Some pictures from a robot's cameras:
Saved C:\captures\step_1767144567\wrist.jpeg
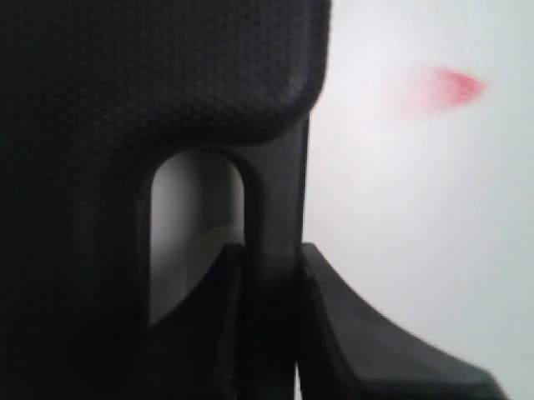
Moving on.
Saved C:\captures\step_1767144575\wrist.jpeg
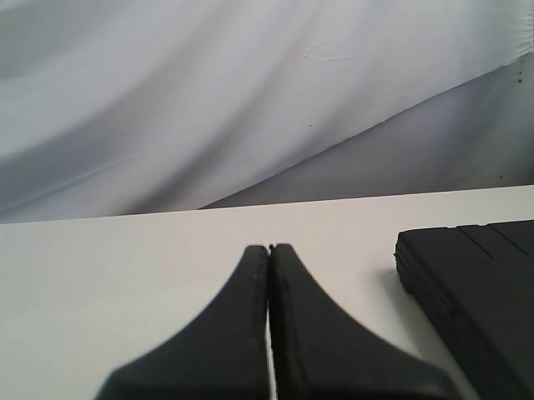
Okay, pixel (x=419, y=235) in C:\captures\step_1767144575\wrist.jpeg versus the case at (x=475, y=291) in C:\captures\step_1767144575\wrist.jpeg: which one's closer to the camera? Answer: The case at (x=475, y=291) in C:\captures\step_1767144575\wrist.jpeg.
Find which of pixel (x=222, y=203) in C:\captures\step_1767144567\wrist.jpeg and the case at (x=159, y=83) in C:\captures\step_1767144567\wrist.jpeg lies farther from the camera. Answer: Pixel (x=222, y=203) in C:\captures\step_1767144567\wrist.jpeg.
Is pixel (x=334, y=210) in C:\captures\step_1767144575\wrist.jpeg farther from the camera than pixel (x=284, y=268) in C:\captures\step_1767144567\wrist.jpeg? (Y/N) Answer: Y.
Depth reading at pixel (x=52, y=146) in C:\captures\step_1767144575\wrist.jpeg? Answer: Approximately 0.875 m.
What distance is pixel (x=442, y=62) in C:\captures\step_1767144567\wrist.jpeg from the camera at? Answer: Approximately 0.139 m.
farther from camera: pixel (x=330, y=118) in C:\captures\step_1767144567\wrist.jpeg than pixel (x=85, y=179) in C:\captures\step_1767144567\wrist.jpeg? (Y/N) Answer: Y.
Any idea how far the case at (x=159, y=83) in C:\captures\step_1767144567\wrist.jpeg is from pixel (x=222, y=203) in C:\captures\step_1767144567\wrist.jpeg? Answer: Approximately 0.060 m.
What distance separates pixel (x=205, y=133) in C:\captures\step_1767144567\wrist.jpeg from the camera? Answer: Approximately 0.081 m.
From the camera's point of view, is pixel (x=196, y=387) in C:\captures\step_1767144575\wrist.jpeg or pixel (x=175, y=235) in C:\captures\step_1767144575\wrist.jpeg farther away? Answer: Pixel (x=175, y=235) in C:\captures\step_1767144575\wrist.jpeg.
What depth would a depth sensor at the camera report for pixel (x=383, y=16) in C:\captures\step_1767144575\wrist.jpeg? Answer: Approximately 0.890 m.
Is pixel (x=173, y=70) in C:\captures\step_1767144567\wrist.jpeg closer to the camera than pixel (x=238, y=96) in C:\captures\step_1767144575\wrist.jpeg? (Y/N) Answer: Y.
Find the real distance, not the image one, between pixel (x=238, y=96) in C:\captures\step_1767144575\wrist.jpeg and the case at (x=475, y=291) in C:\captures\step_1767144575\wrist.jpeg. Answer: Approximately 0.645 m.
